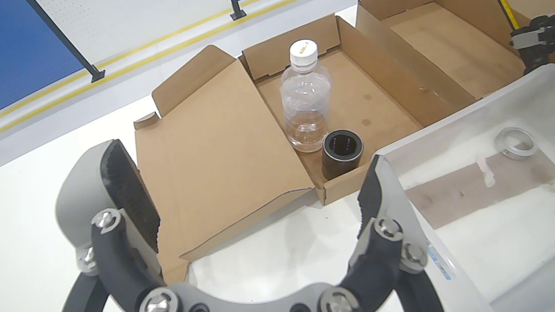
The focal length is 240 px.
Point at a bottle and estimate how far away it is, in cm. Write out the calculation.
Pixel: (305, 81)
Opposite edges: (281, 94), (329, 97)
Size in pixels = sqrt((329 - 281)**2 + (97 - 94)**2) = 48 px
Real size ~ 6.1 cm
Distance from the camera = focal length * real size / size in pixels = 240 * 6.1 / 48 = 30.5 cm
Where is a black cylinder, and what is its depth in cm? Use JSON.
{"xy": [341, 146], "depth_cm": 33.8}
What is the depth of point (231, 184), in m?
0.357
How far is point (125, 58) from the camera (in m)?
2.304
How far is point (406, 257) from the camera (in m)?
0.079
